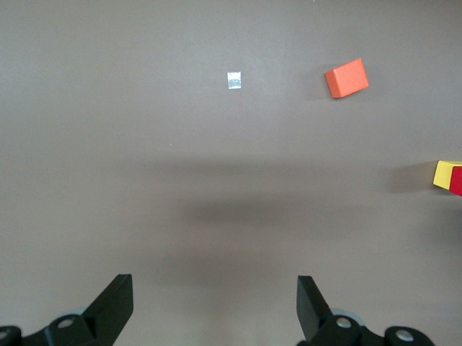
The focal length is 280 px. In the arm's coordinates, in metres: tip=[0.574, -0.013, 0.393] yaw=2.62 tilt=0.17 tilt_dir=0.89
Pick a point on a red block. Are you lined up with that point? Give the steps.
Red block: pixel (347, 78)
Where the gripper would land: (233, 156)
Error right in the picture ≈ 0.196 m
Error up in the picture ≈ 0.139 m
Picture right, in the arm's axes = (cos(yaw), sin(yaw)) = (cos(2.62), sin(2.62)) = (-0.867, 0.498)
Picture up, in the arm's axes = (-sin(yaw), cos(yaw)) = (-0.498, -0.867)
Move = error right · picture right + error up · picture up = 0.196 · (-0.867, 0.498) + 0.139 · (-0.498, -0.867) = (-0.239, -0.023) m
Goal = tip + move = (0.574, -0.013) + (-0.239, -0.023) = (0.335, -0.036) m
Length of the move = √((-0.239)² + (-0.023)²) = 0.240 m
Lined up (within 0.02 m)? 0.240 ≥ 0.02, so no
